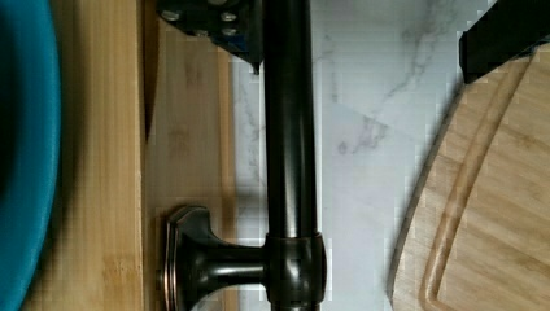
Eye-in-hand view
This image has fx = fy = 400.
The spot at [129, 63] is 0.127 meters above the counter.
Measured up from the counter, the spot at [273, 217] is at 0.087 meters.
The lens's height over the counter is 0.257 meters.
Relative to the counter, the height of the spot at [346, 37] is 0.000 meters.
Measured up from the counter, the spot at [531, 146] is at 0.019 meters.
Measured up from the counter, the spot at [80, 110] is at 0.128 meters.
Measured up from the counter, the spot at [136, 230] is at 0.129 meters.
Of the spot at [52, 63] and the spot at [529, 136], the spot at [52, 63] is higher.
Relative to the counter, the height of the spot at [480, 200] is 0.019 meters.
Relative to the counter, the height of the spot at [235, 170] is 0.000 meters.
